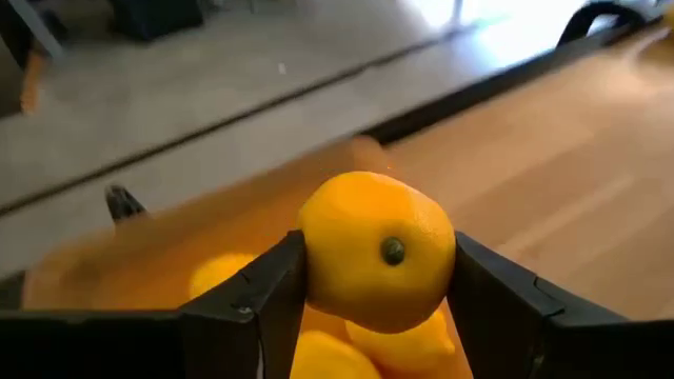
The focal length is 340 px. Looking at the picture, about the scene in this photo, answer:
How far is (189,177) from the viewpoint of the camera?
150.4 cm

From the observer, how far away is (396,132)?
357 mm

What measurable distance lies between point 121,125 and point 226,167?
0.72 m

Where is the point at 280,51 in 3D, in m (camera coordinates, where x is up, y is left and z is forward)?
(0.876, 0.366, 2.101)

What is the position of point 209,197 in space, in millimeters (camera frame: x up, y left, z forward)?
(-3, 100, 259)

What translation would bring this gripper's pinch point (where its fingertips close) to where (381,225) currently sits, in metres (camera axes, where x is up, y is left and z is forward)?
(0.010, -0.001, -0.018)

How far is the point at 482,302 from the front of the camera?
7.3 centimetres

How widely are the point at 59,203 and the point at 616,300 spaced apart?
6.166ft

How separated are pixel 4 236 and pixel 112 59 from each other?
1319mm

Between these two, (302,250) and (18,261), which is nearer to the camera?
(302,250)

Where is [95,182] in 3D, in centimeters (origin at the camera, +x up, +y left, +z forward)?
(4.6, 111.0, 153.4)

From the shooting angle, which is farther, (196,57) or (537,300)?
(196,57)

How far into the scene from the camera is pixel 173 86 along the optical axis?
1952 mm

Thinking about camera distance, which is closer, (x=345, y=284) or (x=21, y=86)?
(x=345, y=284)

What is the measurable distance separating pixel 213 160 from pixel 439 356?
1525 mm

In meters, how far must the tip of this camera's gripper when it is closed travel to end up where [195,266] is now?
0.23

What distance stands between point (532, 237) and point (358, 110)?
1489 mm

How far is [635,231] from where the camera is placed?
28.1 centimetres

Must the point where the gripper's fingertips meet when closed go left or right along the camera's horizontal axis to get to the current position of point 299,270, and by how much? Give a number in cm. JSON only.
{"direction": "left", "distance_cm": 2.1}

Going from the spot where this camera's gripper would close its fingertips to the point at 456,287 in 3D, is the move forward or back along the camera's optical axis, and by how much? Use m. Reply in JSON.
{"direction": "back", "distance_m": 0.024}

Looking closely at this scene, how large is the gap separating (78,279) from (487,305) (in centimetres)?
29.1

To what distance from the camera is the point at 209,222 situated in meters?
0.28

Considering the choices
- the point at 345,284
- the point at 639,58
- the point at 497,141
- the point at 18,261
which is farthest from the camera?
the point at 18,261

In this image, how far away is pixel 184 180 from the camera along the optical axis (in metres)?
1.50

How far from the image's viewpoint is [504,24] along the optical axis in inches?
83.11

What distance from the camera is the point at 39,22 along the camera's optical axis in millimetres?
2185

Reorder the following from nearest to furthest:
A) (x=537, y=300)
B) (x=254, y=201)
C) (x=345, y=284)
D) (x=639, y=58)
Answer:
(x=537, y=300) < (x=345, y=284) < (x=254, y=201) < (x=639, y=58)
